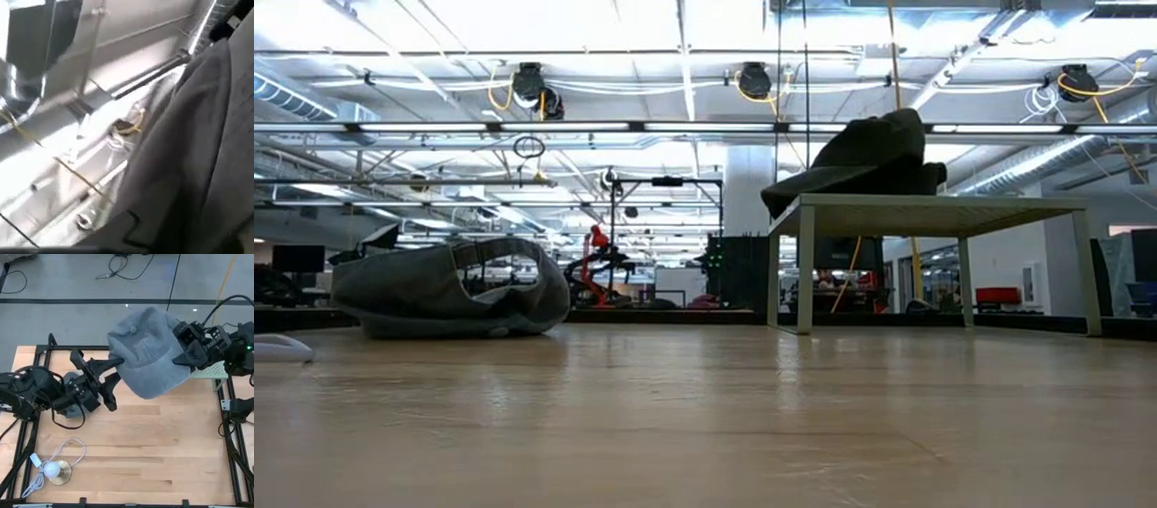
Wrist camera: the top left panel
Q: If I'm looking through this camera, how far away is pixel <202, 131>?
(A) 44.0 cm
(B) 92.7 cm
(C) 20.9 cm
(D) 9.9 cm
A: (D) 9.9 cm
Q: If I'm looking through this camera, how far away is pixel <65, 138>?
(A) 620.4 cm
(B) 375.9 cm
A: (B) 375.9 cm
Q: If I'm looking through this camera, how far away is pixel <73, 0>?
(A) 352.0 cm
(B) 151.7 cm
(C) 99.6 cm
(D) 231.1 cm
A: (D) 231.1 cm
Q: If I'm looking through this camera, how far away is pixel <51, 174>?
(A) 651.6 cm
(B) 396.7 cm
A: (B) 396.7 cm
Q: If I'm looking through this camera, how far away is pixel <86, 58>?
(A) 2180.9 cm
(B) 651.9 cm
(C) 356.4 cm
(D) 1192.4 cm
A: (C) 356.4 cm
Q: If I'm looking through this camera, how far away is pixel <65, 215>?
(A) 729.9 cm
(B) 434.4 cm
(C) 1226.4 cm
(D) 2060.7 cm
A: (B) 434.4 cm
